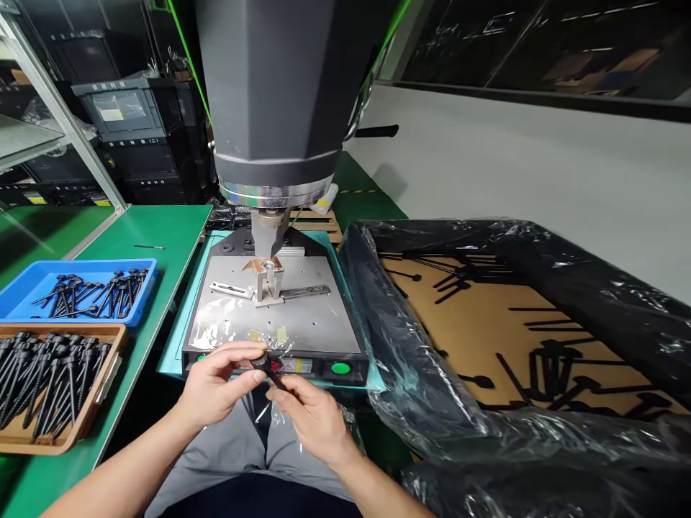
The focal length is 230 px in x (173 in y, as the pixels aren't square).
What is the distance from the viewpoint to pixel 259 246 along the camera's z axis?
14.66 inches

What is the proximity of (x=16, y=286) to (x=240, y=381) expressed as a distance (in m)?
0.70

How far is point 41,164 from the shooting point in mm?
655

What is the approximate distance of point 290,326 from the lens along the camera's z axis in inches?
20.43

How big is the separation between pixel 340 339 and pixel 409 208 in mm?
2301

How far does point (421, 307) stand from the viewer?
756 mm

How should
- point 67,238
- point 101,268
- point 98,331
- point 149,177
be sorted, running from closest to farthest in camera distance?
point 98,331 < point 101,268 < point 67,238 < point 149,177

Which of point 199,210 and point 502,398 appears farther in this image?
point 199,210

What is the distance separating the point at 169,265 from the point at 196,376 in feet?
1.62

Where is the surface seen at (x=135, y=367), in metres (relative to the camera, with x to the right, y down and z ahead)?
(-0.389, 0.297, 0.323)

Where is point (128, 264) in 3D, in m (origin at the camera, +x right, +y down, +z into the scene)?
(-0.588, 0.021, 0.465)

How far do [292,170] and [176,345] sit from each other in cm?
58.6

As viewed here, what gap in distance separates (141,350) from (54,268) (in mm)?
464

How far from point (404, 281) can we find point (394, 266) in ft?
0.23

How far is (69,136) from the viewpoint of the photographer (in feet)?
1.40

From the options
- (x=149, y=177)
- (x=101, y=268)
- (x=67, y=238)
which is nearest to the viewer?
(x=101, y=268)

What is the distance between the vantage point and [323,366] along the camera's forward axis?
1.689 feet

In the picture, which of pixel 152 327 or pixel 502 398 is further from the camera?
pixel 502 398

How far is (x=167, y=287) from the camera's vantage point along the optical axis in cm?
48.1

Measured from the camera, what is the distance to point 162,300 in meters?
0.45

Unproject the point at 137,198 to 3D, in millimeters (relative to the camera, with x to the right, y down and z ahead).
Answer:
(-1226, -530, 1039)

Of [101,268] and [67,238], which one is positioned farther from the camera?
[67,238]

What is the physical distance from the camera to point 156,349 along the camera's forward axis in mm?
440
